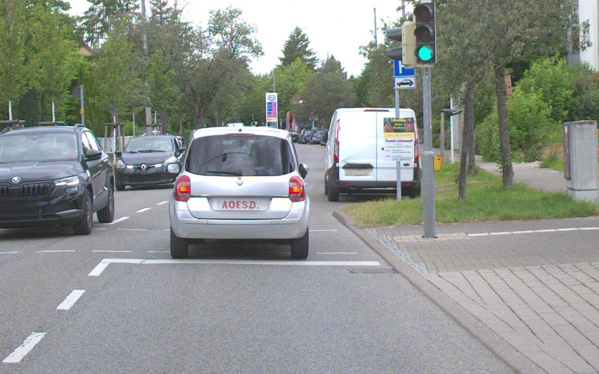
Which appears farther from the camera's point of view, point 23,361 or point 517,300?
point 517,300

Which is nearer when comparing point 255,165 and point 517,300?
point 517,300

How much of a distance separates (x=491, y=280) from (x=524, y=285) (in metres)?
0.63

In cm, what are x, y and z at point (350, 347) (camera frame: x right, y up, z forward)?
(37, -117, 1102)

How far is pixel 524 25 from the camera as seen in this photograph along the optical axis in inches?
1018

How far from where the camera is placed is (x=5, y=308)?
13.4 meters

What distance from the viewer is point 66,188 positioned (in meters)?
21.3

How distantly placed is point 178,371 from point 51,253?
9699mm

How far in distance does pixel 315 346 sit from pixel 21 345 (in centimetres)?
217

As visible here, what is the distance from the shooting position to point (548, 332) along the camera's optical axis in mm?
11423

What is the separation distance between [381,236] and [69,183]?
180 inches

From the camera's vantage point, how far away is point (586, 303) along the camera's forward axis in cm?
1306

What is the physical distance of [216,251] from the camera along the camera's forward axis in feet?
57.1

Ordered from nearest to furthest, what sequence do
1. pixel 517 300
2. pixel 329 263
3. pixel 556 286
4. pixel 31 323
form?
1. pixel 31 323
2. pixel 517 300
3. pixel 556 286
4. pixel 329 263

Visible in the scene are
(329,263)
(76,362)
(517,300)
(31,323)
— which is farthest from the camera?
(329,263)

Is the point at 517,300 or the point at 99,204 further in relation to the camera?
the point at 99,204

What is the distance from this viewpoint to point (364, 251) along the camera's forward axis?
19761 mm

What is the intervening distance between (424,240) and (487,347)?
979cm

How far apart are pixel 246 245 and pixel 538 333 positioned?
600 centimetres

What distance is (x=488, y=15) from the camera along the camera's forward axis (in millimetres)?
25927

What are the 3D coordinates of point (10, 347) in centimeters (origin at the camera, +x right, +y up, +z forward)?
(-209, -115, 1086)

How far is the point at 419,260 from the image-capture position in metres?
18.1

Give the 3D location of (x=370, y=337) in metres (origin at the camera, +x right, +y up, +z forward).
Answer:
(0.54, -1.15, 11.56)
